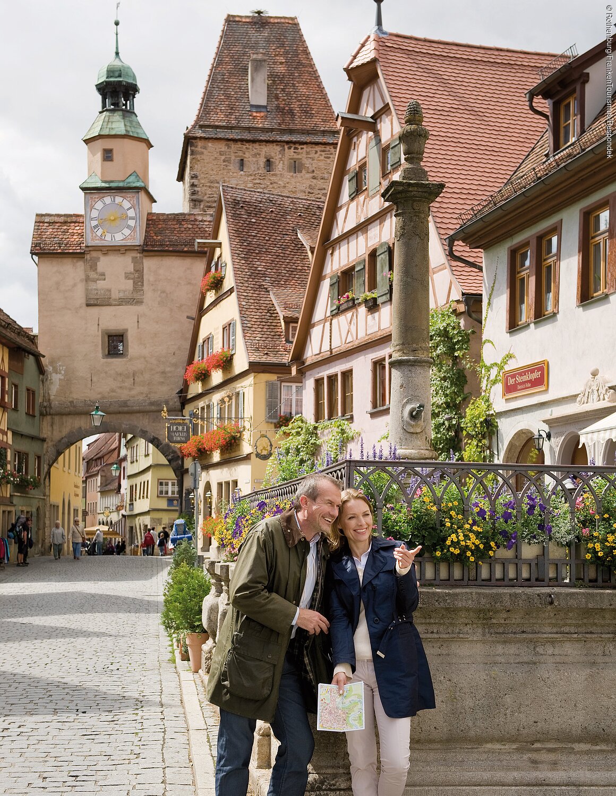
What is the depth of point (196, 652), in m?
11.406
